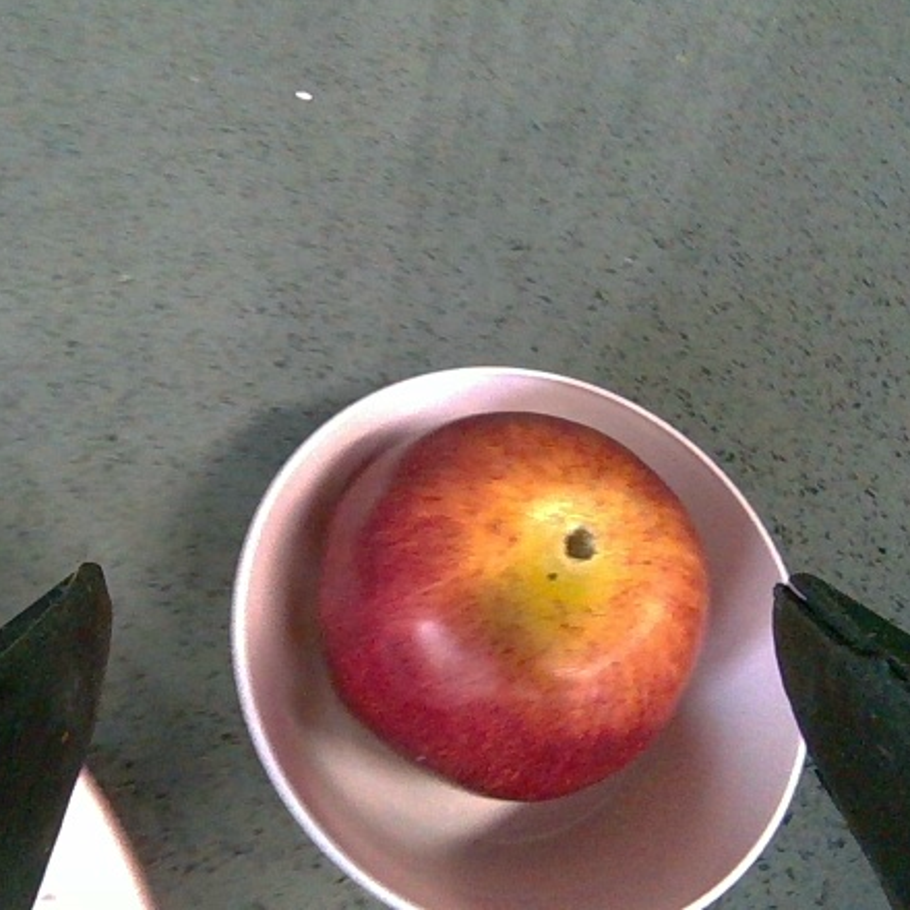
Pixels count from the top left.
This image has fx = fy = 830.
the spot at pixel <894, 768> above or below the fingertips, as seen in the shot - Below.
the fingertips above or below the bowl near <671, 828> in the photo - Above.
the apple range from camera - 0.147 m.
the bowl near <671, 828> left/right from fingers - 0.051 m to the right.
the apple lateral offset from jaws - 0.019 m to the right.
